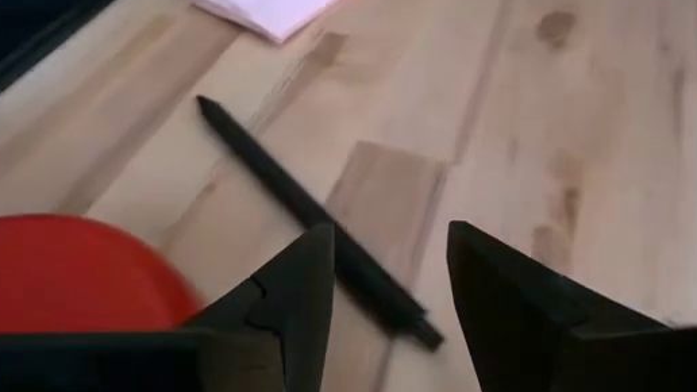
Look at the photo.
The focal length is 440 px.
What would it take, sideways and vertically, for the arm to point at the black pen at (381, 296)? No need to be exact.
0.00 m left / 0.03 m down
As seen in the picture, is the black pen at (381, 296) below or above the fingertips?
below
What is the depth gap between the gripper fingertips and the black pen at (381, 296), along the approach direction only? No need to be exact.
around 0.02 m
